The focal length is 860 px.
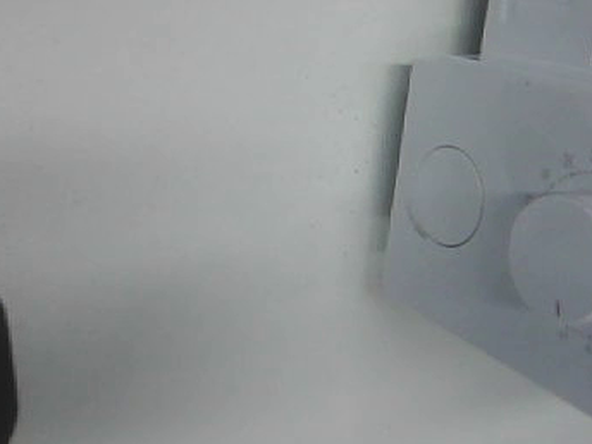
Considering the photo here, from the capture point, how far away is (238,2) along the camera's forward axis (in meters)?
0.274

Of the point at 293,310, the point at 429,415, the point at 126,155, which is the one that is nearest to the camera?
the point at 126,155

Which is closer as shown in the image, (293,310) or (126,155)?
(126,155)

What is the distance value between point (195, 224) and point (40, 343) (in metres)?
0.059

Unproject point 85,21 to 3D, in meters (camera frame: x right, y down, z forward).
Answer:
(-0.061, -0.058, 0.250)

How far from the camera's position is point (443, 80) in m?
0.295

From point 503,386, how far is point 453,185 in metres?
0.152

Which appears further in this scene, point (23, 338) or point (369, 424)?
point (369, 424)

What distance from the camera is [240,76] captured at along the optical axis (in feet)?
0.928

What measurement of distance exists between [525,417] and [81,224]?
0.835 feet

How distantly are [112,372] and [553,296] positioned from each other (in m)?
0.143

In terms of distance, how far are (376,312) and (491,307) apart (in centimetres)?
7.4

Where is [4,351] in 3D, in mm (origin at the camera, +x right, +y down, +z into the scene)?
(-38, 17, 120)

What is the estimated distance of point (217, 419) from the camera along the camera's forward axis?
321mm

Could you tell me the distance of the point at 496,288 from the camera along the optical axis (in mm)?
280

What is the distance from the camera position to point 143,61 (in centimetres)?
26.3

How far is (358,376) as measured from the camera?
0.355m

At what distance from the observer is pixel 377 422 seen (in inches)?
14.49

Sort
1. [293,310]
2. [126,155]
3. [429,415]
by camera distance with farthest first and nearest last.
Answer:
[429,415]
[293,310]
[126,155]

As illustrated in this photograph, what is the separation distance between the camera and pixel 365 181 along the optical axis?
1.079 ft

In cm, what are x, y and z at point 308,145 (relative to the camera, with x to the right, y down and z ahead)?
(0.5, -2.7, 30.7)

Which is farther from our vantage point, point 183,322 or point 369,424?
point 369,424

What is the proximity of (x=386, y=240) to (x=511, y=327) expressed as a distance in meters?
0.078
